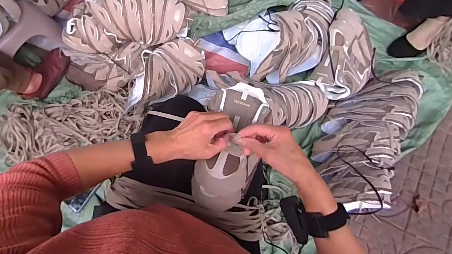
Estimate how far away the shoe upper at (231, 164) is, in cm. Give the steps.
Edges: (245, 83), (216, 211)
True size ≈ 27.0 cm
Apparent size = √((245 − 216)² + (211 − 83)²) = 131 px
Focal length ≈ 250 px
Depth = focal length × true size ÷ apparent size = 250 × 27.0 ÷ 131 = 51.5 cm
